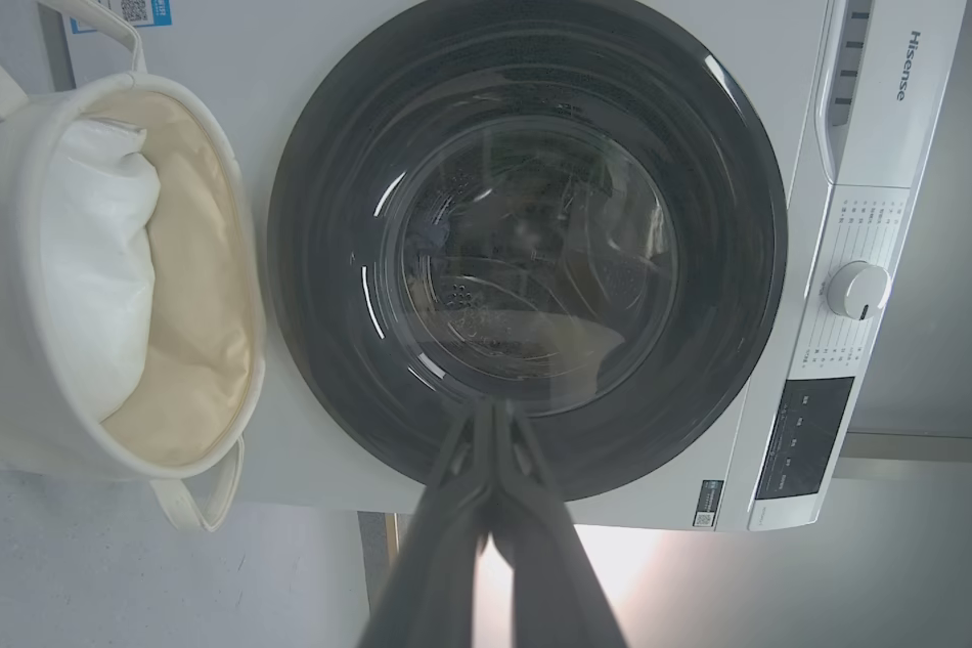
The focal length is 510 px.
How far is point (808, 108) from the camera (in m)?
0.405
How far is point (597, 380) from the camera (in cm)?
52.1
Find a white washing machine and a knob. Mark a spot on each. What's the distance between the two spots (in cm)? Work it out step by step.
White washing machine: pixel (584, 187), depth ≈ 48.5 cm
Knob: pixel (862, 283), depth ≈ 44.5 cm
Difference across the image ≈ 26.2 cm
Depth difference = 48.5 - 44.5 = 4.0 cm
Straight-line distance = √(difference across the image² + depth difference²) = √(26.2² + 4.0²) = 26.5 cm
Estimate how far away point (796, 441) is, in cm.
52.6
